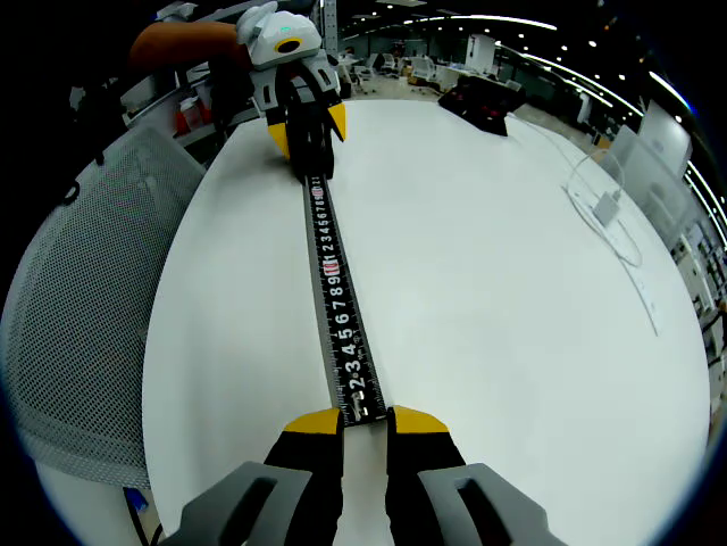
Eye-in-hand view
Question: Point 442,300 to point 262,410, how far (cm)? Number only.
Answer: 14.1

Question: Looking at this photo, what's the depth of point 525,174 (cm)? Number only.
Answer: 28.4

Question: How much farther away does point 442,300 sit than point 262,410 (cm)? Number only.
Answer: 4.3

